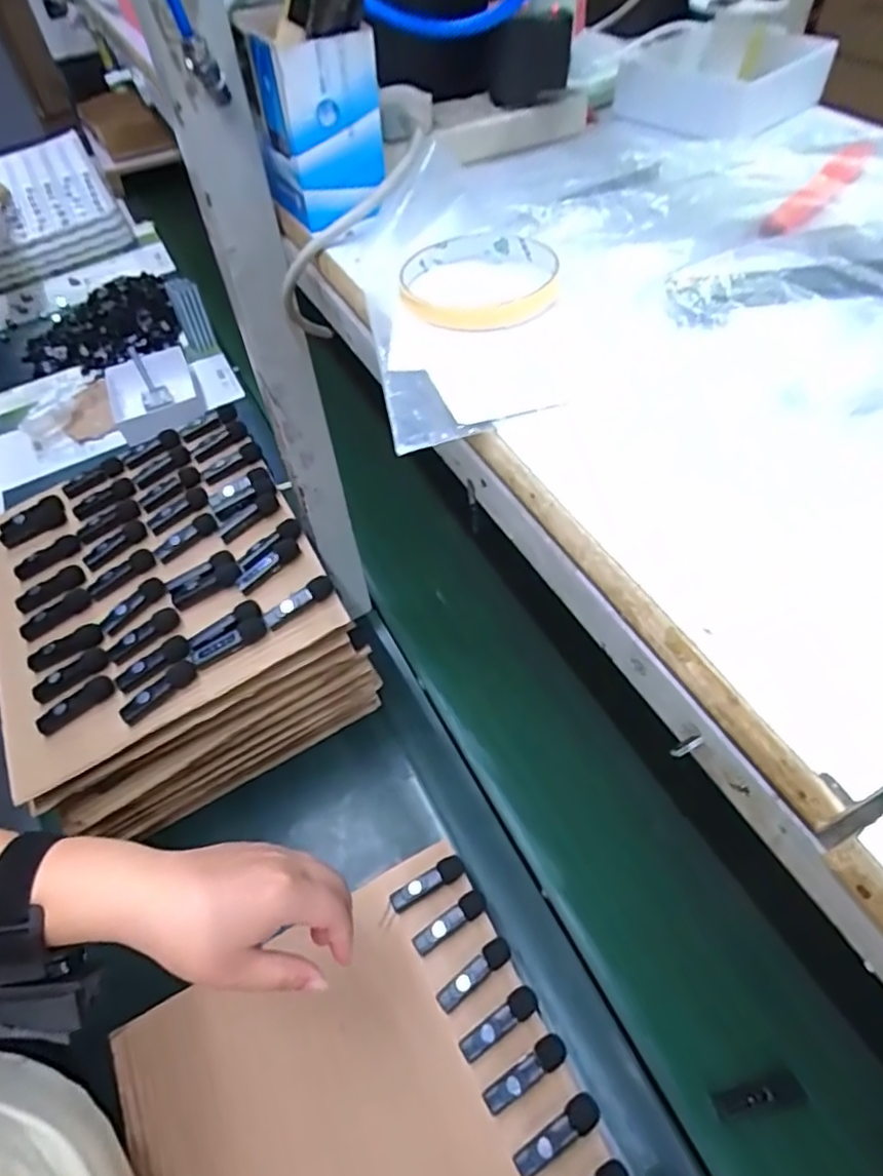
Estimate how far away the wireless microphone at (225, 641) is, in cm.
54.1
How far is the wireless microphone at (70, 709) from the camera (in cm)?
53.0
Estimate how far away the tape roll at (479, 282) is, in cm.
32.3
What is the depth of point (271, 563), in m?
0.57
